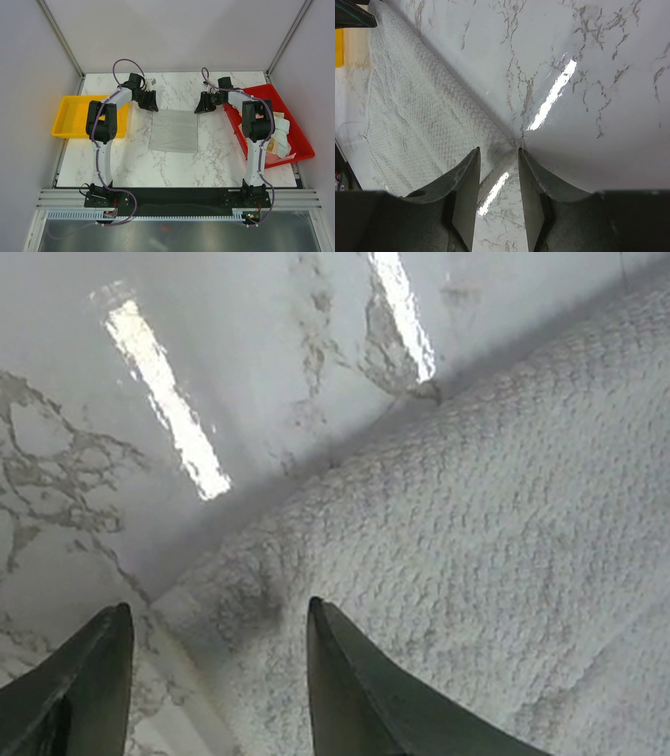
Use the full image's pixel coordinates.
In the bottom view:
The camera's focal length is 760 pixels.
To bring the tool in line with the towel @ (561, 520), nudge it right.
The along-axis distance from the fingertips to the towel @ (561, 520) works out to 1.6 in.
